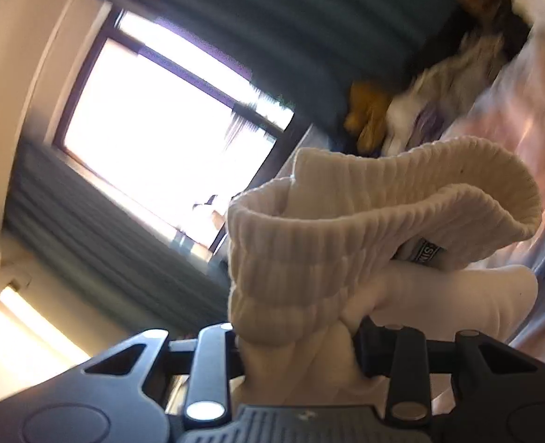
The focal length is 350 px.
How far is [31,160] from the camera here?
195.8 cm

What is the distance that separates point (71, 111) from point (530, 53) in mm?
2414

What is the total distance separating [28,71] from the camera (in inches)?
62.65

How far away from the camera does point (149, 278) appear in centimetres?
209.2

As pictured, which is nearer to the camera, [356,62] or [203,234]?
[356,62]

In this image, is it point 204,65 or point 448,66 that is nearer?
point 448,66

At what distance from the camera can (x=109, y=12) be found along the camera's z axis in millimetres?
1723

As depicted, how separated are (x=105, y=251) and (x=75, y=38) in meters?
1.366

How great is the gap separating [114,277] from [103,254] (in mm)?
177

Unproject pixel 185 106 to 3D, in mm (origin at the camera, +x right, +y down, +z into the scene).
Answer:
(-516, -669, 1931)

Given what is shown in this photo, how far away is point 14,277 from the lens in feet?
6.415

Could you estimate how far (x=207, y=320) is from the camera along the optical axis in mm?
2129

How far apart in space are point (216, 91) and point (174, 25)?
462mm

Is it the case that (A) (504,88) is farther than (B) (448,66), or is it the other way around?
(B) (448,66)

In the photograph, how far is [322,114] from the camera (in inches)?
60.20

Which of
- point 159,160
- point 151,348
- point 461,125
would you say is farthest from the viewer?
point 159,160

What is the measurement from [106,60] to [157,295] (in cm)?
154.6

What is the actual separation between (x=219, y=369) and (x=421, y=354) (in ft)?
0.162

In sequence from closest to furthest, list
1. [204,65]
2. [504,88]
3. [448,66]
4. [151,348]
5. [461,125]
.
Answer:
[151,348] → [504,88] → [461,125] → [448,66] → [204,65]

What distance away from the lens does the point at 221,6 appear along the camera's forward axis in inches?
57.93

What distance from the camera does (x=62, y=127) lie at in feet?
6.637

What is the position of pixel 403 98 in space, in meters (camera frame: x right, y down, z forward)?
(0.450, -0.436, 1.112)

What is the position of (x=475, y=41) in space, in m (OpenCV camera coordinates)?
(0.835, -0.777, 1.153)
